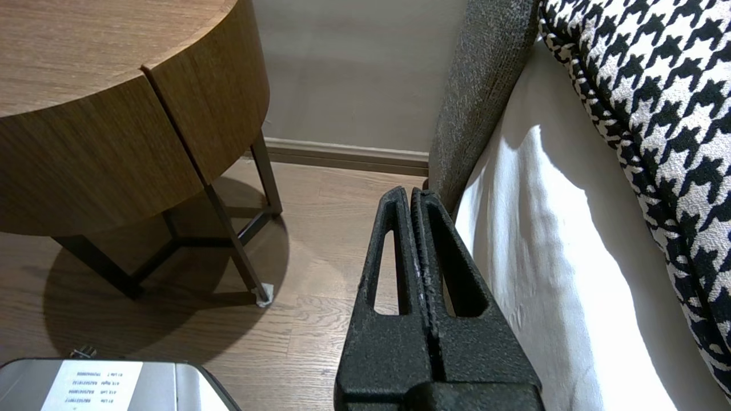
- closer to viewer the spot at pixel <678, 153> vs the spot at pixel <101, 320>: The spot at pixel <678, 153>.
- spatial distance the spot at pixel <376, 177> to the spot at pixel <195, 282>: 54.7 centimeters.
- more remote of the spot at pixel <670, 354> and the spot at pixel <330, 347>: The spot at pixel <330, 347>.
